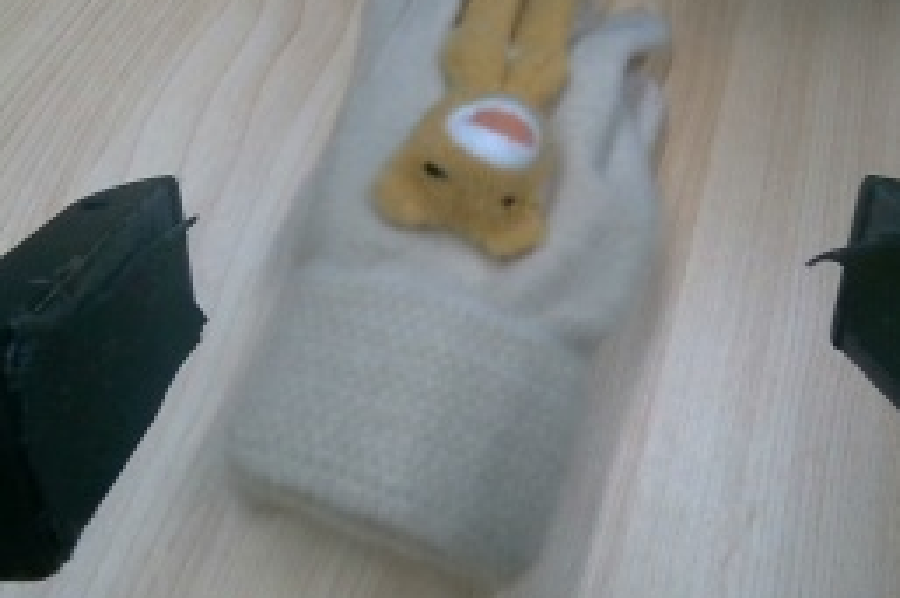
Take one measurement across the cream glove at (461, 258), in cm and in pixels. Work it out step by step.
Actual span ≈ 8.1 cm
Edges: (304, 203), (620, 315)
Span in pixels = √((620 - 304)² + (315 - 203)²) = 335 px
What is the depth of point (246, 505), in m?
0.18
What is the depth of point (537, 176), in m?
0.18
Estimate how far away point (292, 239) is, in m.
0.22
